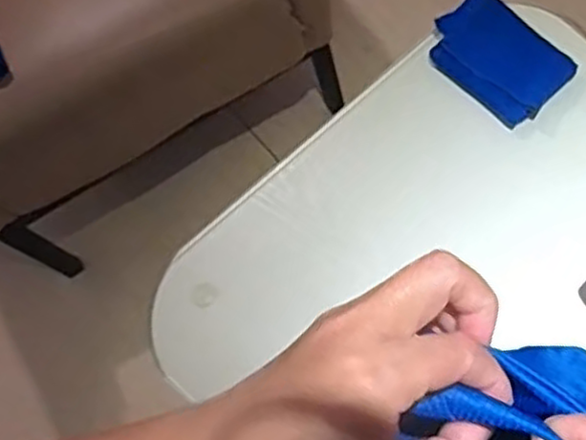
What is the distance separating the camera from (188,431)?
27.2 centimetres

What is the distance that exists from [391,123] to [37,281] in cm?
90.0

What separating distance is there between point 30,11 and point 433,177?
0.707m

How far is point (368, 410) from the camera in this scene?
236mm

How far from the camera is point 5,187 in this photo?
3.699 feet

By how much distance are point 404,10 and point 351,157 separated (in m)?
0.811

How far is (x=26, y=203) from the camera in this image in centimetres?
116.2

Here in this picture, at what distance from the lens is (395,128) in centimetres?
79.3

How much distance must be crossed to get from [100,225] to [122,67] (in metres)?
0.462

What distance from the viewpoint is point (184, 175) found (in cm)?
145.7

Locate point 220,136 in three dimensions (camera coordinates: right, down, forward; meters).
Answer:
(-0.128, -0.158, 1.443)

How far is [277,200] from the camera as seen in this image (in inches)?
31.46

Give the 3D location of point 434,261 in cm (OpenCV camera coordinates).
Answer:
(5.2, 1.5, 25.7)

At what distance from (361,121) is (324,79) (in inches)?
21.60

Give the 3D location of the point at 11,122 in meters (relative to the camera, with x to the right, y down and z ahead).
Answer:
(-0.361, -0.127, 1.066)

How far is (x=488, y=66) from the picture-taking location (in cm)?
78.8

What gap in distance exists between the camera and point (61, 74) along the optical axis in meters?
1.047

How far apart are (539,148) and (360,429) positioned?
23.80 inches
